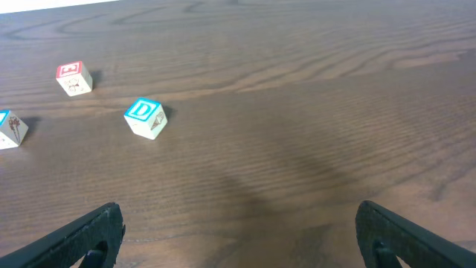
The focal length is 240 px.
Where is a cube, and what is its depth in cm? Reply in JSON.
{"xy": [13, 129], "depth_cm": 26.8}
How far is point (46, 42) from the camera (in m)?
0.41
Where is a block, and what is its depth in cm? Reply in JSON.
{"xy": [144, 115], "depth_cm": 25.3}
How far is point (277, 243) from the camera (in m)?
0.20
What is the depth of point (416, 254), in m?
0.06
